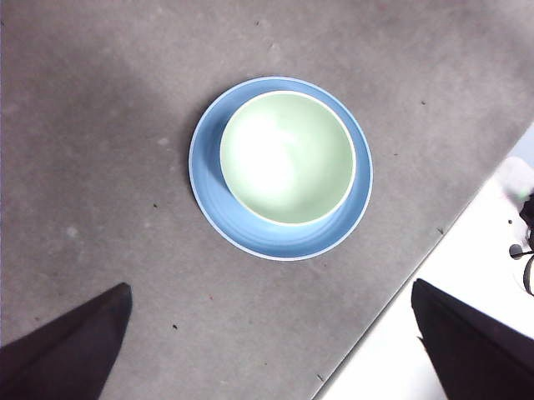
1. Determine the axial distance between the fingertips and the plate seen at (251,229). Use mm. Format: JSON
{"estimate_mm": 259}
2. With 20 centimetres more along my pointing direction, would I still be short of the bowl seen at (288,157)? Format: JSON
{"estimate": true}
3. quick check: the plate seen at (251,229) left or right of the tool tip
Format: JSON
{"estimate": "left"}
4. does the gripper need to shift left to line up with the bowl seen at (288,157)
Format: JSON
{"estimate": false}
